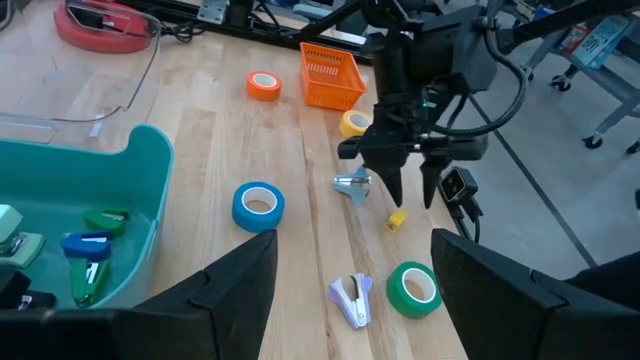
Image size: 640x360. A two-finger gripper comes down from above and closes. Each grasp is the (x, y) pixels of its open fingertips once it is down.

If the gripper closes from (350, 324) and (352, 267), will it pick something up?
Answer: No

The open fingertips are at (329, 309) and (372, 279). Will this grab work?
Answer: Yes

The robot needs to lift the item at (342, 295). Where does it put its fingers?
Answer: [[327, 314], [376, 280]]

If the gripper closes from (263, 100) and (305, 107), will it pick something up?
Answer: No

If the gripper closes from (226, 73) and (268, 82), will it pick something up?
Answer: No

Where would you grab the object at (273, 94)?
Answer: [[240, 84], [285, 94]]

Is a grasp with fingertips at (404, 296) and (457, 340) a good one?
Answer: No

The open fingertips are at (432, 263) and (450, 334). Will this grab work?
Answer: No

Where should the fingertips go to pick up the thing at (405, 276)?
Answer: [[399, 258], [413, 331]]

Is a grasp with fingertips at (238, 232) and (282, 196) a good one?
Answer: Yes

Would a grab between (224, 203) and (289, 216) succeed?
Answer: Yes

